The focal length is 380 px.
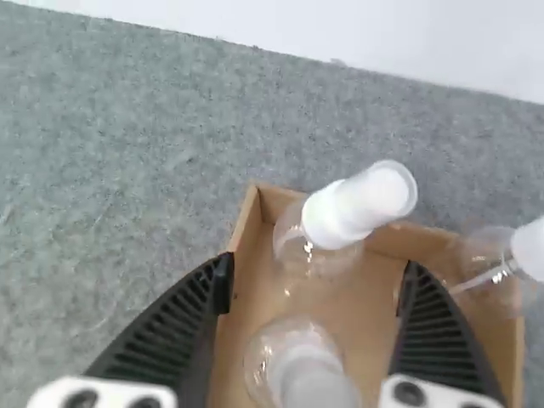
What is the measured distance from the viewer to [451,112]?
1.100 feet

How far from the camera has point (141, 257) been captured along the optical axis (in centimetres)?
27.4

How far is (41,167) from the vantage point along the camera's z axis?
300 millimetres

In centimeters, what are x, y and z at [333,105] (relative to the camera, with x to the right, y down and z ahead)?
(4.8, -8.7, 33.6)

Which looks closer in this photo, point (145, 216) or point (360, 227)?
point (360, 227)

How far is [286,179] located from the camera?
1.015ft

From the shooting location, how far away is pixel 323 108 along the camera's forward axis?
0.336m

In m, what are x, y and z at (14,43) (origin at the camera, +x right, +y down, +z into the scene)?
(-0.248, -0.150, 0.356)

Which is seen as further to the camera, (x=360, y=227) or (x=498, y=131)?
(x=498, y=131)

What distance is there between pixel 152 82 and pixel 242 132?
93 mm

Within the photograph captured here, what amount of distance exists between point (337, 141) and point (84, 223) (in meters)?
0.207

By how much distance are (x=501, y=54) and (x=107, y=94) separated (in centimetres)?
32.7

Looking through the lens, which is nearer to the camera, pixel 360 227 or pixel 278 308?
pixel 360 227

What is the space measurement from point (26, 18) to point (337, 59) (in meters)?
0.293

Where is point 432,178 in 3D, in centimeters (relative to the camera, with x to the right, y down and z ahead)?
(12.5, -2.1, 31.4)

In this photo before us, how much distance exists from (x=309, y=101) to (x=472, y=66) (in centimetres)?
13.7

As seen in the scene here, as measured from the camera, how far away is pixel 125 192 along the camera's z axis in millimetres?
295

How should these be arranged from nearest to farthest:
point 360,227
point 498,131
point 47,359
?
point 360,227, point 47,359, point 498,131

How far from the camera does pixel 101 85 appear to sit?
33.7cm

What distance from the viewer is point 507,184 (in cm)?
31.3

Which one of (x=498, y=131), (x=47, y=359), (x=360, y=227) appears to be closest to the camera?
(x=360, y=227)

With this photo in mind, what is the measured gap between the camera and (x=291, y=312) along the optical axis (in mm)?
268

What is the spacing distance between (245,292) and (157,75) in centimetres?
20.9
